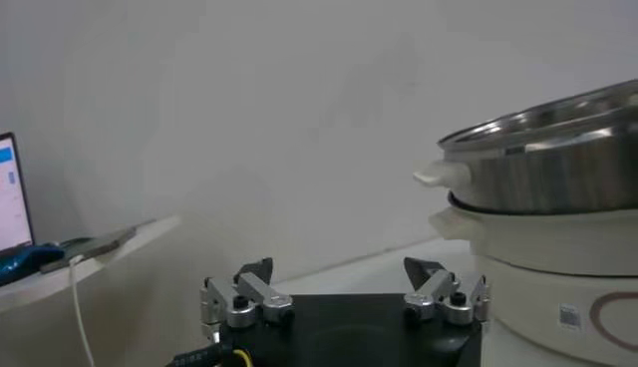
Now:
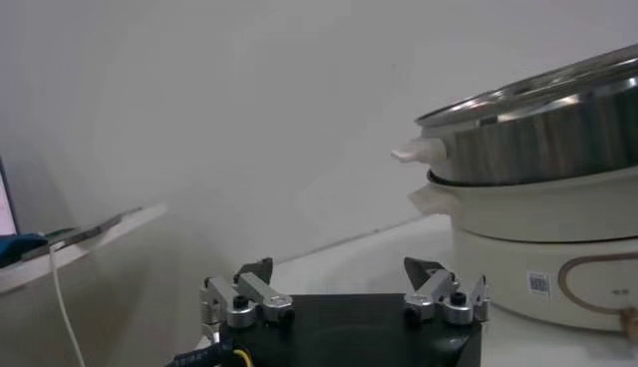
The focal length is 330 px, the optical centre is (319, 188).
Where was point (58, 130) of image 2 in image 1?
[77, 139]
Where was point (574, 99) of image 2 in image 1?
[607, 132]
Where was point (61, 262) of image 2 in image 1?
[80, 277]
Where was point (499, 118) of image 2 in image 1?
[527, 147]
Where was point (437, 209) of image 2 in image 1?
[459, 235]
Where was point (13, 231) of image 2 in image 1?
[28, 239]
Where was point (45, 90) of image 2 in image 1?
[67, 100]
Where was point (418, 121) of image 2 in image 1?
[440, 143]
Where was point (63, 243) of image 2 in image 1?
[81, 257]
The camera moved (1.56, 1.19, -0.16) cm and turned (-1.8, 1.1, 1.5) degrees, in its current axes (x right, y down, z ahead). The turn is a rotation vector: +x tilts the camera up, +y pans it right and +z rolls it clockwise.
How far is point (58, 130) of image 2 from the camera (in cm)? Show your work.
Match in image 1: (77, 139)
Lens distortion: small
Corrected for the turn = (77, 139) rotated by (1.8, -1.1, -1.5) degrees = (65, 134)
Disparity in x = 65 - 58 = 7 px, too small to triangulate
Depth ≈ 71.5 cm
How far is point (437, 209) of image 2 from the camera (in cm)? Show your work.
Match in image 1: (459, 235)
Lens distortion: small
Corrected for the turn = (459, 235) rotated by (1.8, -1.1, -1.5) degrees = (452, 221)
Disparity in x = 452 - 437 = 15 px
Pixels from centre = 452 - 319 = 133 px
Depth = (focal length × move right - pixels from centre × move ahead) / disparity = (330 × 1.56 - 133 × (-0.16)) / 15 = (514.8 - (-21.28)) / 15 = 536.08 / 15 = 35.7 cm
